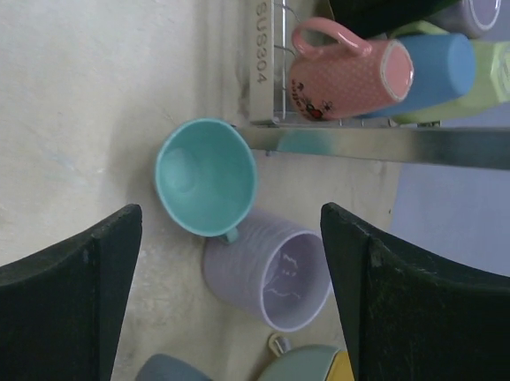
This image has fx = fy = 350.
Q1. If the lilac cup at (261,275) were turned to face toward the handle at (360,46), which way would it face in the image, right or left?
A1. right

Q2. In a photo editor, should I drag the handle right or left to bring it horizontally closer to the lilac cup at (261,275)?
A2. left

